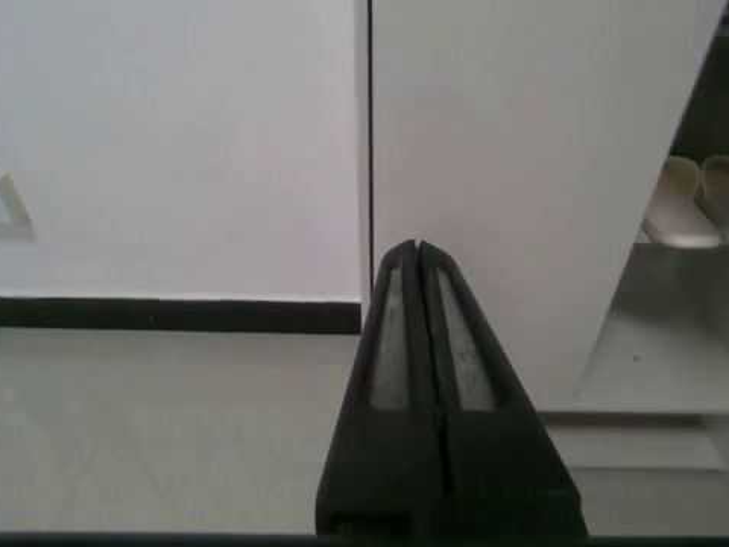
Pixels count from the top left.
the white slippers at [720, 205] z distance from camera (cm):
53
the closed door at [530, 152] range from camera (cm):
39
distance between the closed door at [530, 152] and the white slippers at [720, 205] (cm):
30
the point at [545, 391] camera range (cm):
57
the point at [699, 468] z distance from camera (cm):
68
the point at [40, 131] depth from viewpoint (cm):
68
